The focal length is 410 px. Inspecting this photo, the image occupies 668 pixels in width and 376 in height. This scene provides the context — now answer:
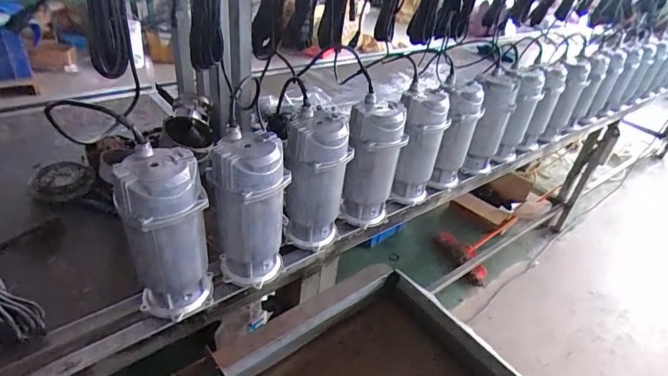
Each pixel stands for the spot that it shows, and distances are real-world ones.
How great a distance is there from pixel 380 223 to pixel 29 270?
800 millimetres

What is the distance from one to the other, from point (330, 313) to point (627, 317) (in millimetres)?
1875

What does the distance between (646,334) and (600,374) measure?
0.418m

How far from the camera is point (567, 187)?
2337 millimetres

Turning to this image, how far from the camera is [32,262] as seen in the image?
0.897 metres

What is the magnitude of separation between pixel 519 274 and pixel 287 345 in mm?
1737

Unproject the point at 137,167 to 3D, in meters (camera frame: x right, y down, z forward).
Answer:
(-0.314, -0.033, 0.660)

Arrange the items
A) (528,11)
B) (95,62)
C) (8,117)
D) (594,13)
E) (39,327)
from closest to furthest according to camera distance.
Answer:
(39,327), (95,62), (8,117), (528,11), (594,13)

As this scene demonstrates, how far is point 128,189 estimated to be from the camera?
24.29 inches

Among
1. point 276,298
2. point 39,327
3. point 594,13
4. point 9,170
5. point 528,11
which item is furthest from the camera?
point 594,13

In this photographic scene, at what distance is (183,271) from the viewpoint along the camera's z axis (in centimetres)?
72.4

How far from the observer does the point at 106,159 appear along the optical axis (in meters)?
1.002

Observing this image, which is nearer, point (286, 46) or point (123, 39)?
point (123, 39)

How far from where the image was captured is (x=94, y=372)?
703 mm

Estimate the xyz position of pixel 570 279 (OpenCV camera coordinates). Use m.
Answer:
(1.214, 0.470, 2.122)

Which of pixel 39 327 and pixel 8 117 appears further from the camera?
pixel 8 117

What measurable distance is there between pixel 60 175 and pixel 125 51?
572mm

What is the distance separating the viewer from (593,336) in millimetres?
1861

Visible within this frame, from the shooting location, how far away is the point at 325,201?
912 mm

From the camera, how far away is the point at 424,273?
211.8 cm

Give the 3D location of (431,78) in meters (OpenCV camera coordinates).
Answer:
(0.476, -0.532, 2.017)

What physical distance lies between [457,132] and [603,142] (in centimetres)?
150.4

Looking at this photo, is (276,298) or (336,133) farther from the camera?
(276,298)
